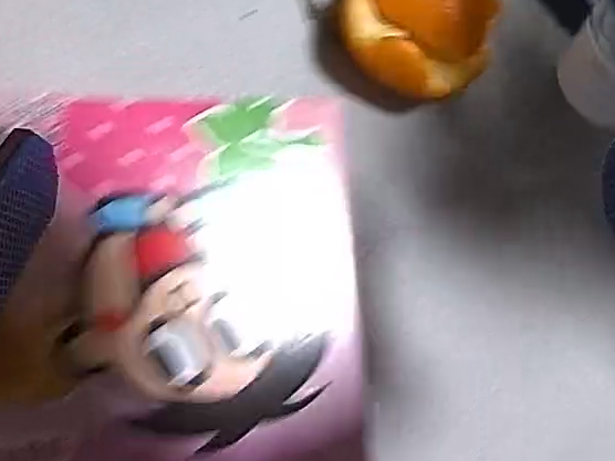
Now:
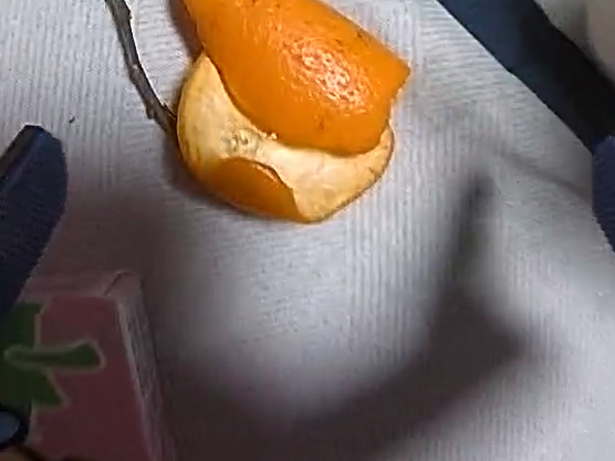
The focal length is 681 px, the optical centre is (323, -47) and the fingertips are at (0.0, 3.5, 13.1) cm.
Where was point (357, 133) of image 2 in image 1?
[464, 42]
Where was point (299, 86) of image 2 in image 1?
[427, 1]
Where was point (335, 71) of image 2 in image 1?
out of view
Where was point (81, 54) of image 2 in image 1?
out of view
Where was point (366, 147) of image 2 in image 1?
[470, 53]
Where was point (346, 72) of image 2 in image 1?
out of view
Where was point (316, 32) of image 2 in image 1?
out of view
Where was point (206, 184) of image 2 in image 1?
[359, 59]
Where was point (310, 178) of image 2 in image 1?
[431, 68]
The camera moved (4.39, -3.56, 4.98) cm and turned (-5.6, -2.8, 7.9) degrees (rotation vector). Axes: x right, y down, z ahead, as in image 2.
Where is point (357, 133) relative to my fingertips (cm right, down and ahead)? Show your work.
Same point in image 1: (464, 42)
Lens distortion: small
Without the rotation = (464, 42) rotated by (5.6, 2.8, -7.9) degrees = (504, -47)
Parallax in y = -47 - 133 = -180 px
Pixels from centre = -47 - (-47) = 0 px
Depth = (focal length × move down - pixels from centre × move ahead) / parallax = (681 × (-3.56) - 0 × 4.98) / (-180) = (-2424.36 - 0) / (-180) = -2424.36 / (-180) = 13.5 cm
Right of the camera = (x - centre x) × depth / focal length = (357 - 323) × 13.5 / 681 = 0.7 cm
Down from the camera = (y - centre y) × depth / focal length = (133 - (-47)) × 13.5 / 681 = 3.6 cm
Offset = (right, down, depth) - fingertips = (0.7, 3.6, 13.5) - (0.0, 3.5, 13.1) = (0.7, 0.1, 0.4) cm
If I closed now, would that point be between the fingertips? yes
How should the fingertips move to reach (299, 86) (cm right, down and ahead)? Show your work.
Same point in image 1: (427, 1)
Lens distortion: small
Without the rotation = (427, 1) rotated by (5.6, 2.8, -7.9) degrees = (462, -82)
Parallax in y = -82 - 86 = -168 px
Pixels from centre = -82 - (-47) = -35 px
Depth = (focal length × move down - pixels from centre × move ahead) / parallax = (681 × (-3.56) - (-35) × 4.98) / (-168) = (-2424.36 - (-174.3)) / (-168) = -2250.06 / (-168) = 13.4 cm
Right of the camera = (x - centre x) × depth / focal length = (299 - 323) × 13.4 / 681 = -0.5 cm
Down from the camera = (y - centre y) × depth / focal length = (86 - (-47)) × 13.4 / 681 = 2.6 cm
Offset = (right, down, depth) - fingertips = (-0.5, 2.6, 13.4) - (0.0, 3.5, 13.1) = (-0.5, -0.9, 0.3) cm
If I closed now, would that point be between the fingertips? maybe
